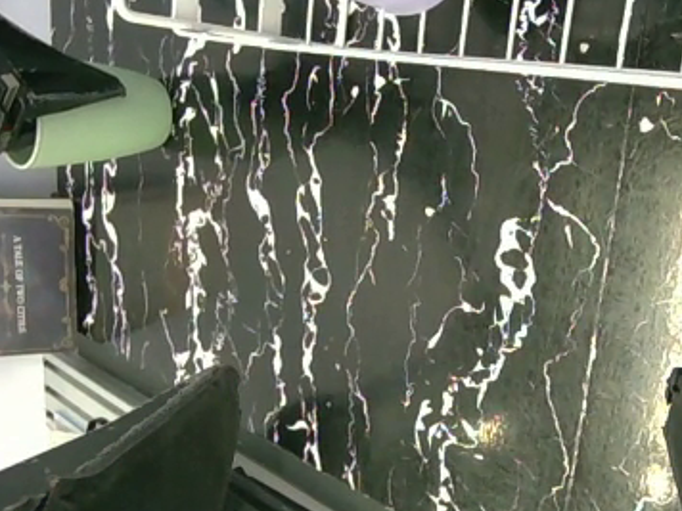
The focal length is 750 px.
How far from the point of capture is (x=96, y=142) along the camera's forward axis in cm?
56.5

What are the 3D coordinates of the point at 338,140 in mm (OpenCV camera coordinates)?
(0, -71, 474)

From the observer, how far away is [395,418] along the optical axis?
46.2 centimetres

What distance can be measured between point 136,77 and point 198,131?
0.06 meters

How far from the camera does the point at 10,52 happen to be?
497 millimetres

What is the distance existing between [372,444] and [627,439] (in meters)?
0.18

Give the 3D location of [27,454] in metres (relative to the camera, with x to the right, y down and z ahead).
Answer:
(-0.338, 0.219, 0.865)

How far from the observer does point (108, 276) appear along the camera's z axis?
0.72 meters

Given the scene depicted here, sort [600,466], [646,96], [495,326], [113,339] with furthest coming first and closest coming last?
[113,339] > [495,326] > [600,466] > [646,96]

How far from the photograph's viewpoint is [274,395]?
1.814ft

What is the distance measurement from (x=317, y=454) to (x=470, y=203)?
0.735ft

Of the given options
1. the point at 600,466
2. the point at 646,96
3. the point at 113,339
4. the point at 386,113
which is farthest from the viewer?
the point at 113,339

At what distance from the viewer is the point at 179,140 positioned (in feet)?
1.99

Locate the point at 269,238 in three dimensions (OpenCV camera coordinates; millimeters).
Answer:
(-48, -11, 537)

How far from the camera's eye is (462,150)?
15.80 inches

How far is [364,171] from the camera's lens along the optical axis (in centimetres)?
45.9

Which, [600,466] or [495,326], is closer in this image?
[600,466]

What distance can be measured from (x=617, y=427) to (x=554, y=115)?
155mm

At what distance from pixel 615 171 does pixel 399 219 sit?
5.59 inches

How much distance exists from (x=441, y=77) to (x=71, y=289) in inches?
18.99

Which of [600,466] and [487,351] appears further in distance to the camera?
[487,351]

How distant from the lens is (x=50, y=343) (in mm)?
762
